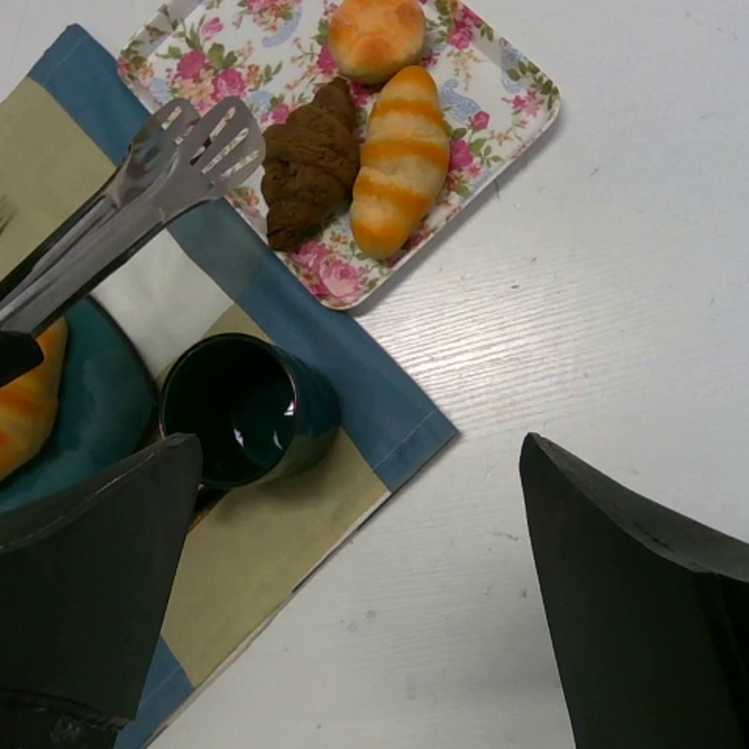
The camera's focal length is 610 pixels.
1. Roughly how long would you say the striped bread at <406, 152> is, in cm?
12.8 centimetres.
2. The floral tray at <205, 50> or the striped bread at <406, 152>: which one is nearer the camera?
The striped bread, it seems.
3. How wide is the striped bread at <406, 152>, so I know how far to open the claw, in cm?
Maybe 5.8 centimetres.
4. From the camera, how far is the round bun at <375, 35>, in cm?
Around 40.8 centimetres.
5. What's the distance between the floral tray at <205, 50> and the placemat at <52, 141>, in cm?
I get 14.8 centimetres.
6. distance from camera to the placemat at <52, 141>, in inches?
I'd say 19.7 inches.
